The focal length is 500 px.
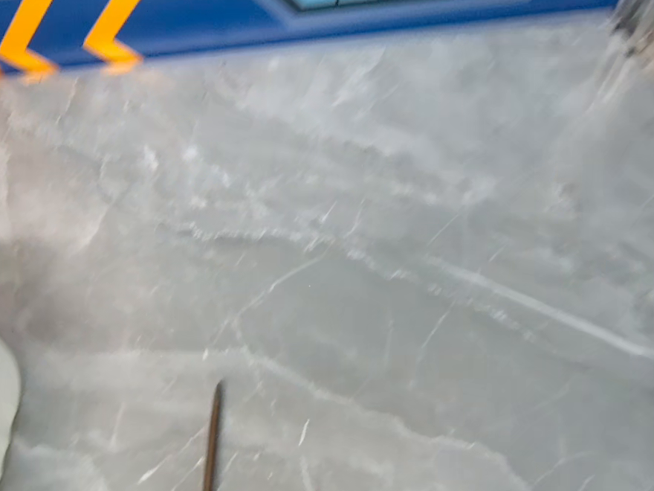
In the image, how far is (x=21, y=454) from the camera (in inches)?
10.17

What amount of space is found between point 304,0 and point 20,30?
0.840 ft

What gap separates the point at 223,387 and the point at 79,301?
11.1 centimetres

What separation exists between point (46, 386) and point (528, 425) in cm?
27.1

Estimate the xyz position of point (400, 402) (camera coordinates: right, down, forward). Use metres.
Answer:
(0.038, 0.081, 0.285)

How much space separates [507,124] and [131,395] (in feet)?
1.036

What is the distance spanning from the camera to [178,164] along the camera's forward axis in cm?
36.7

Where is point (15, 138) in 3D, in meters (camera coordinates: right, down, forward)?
(-0.256, -0.082, 0.378)

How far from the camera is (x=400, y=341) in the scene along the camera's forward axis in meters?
0.303

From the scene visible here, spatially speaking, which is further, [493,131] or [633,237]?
[493,131]

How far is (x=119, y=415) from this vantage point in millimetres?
272

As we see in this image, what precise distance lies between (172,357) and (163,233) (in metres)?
0.086

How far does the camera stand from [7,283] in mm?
311

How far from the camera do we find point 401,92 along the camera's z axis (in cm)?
40.8

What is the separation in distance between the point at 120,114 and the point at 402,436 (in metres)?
0.310

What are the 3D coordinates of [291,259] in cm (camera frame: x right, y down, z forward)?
(-2.5, 0.8, 32.9)

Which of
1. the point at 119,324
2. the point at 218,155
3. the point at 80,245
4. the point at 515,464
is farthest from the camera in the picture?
the point at 218,155

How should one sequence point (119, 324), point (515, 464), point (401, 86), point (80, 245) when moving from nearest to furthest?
point (515, 464) → point (119, 324) → point (80, 245) → point (401, 86)

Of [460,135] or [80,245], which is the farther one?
[460,135]

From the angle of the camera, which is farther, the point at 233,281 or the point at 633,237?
the point at 633,237

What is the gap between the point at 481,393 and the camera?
28.9 centimetres

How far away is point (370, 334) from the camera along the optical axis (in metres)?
0.305

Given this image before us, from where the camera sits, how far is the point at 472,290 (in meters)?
0.321
